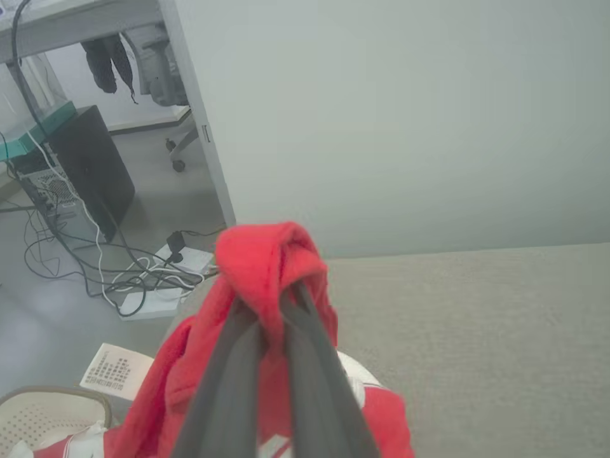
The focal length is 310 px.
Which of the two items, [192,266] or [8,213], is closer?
[192,266]

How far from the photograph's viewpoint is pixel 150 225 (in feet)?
4.576

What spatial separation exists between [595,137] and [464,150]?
234mm

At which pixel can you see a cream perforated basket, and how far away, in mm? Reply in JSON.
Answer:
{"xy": [41, 414], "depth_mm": 575}

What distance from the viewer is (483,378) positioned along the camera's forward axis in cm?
28.7

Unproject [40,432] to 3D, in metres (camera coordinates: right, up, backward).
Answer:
(-0.565, -0.436, -0.578)

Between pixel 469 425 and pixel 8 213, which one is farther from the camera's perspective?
pixel 8 213

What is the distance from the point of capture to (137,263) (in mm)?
1112

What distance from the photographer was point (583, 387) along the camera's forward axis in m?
0.268

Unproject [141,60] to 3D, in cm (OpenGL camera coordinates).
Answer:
(-85.4, 88.6, -157.7)

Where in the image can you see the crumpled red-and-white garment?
(264, 254)

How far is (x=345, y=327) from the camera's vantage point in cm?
35.3

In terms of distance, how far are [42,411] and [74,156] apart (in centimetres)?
93.4

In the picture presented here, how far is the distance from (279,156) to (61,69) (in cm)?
296.6

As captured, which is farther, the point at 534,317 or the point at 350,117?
the point at 350,117

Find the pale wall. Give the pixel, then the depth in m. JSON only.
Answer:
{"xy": [417, 114], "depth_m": 0.611}

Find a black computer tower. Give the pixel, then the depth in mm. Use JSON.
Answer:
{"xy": [89, 165], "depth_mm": 1239}

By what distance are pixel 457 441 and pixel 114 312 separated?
1.027 meters

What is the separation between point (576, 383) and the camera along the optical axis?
0.272 meters

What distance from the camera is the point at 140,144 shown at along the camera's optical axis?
2401 millimetres

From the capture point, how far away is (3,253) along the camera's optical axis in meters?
1.343
